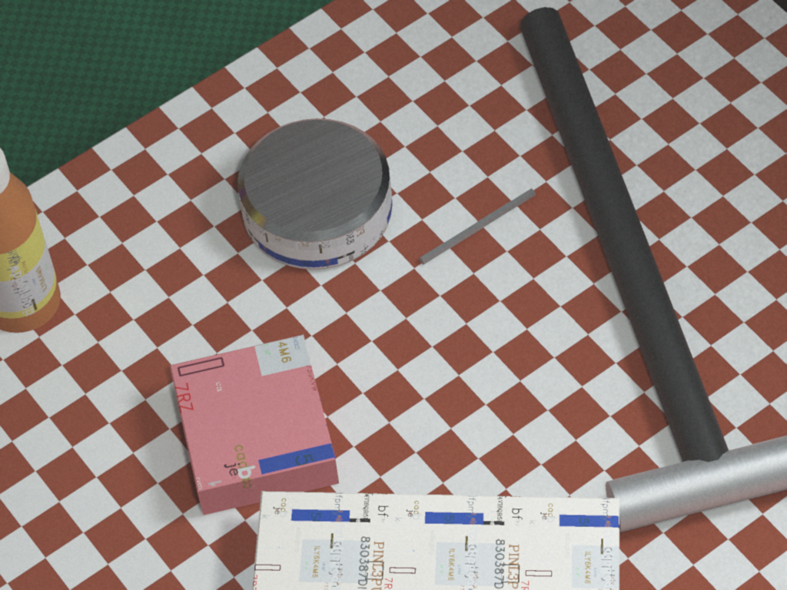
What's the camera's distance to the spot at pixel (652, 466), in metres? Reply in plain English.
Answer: About 1.27 meters.
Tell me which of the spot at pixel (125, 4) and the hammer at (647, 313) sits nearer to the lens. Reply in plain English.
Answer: The hammer at (647, 313) is closer to the camera.
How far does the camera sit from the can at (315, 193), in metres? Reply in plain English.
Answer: Depth: 1.33 meters.
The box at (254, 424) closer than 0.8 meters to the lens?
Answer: no
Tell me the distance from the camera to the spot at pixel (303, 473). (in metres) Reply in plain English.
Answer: It's roughly 1.25 meters from the lens.
